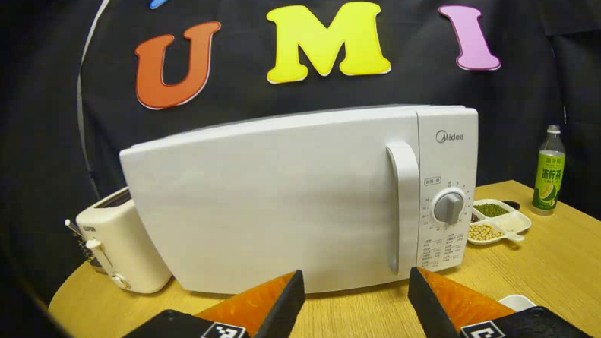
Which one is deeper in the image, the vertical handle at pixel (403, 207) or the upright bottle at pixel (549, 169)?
Probably the upright bottle.

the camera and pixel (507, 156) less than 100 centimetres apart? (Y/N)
Y

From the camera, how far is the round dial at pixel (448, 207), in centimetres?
Somewhere near 21.5 centimetres.

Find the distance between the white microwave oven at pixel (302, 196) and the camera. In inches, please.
I'd estimate 8.8 inches.

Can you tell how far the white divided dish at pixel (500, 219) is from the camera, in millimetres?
Roughly 332 millimetres.

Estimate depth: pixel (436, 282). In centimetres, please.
10.4 centimetres or so.

